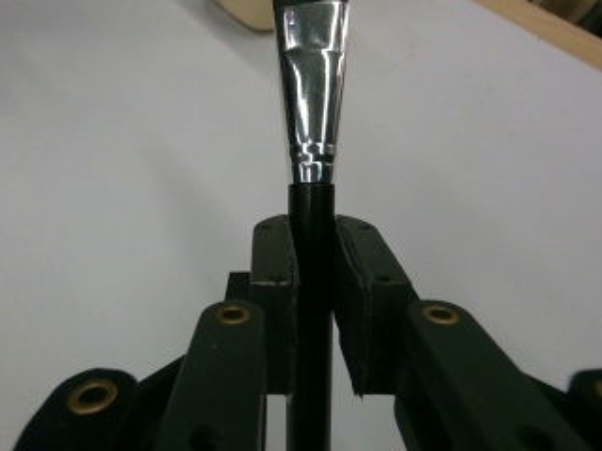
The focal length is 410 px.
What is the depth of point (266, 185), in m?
0.21
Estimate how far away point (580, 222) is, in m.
0.21
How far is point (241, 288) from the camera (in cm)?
8.4
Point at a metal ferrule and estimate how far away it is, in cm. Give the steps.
Pixel: (311, 23)
Edges: (283, 93), (341, 93)
Size in the image = 341 - 283 = 58 px
Physical size ≈ 1.2 cm
Depth = focal length × physical size / size in the image = 410 × 1.2 / 58 = 8.5 cm
